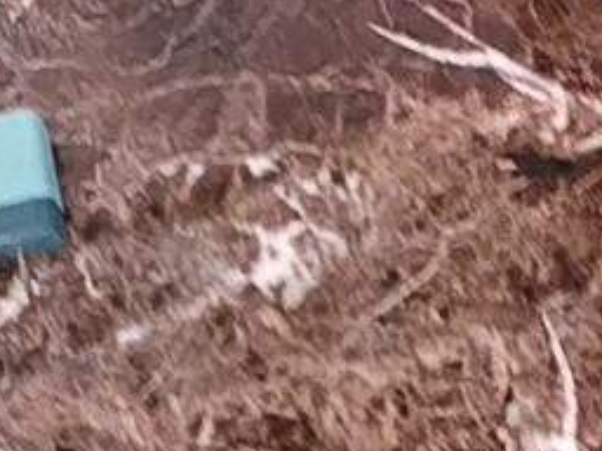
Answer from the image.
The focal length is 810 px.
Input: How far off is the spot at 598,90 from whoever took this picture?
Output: about 0.298 metres
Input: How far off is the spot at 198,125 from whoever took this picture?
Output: about 0.281 metres
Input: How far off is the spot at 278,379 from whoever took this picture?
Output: about 0.264 metres
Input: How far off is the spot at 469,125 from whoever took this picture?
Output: about 0.289 metres
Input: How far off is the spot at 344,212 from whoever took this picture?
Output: about 0.278 metres
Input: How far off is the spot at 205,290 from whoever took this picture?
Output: about 0.268 metres
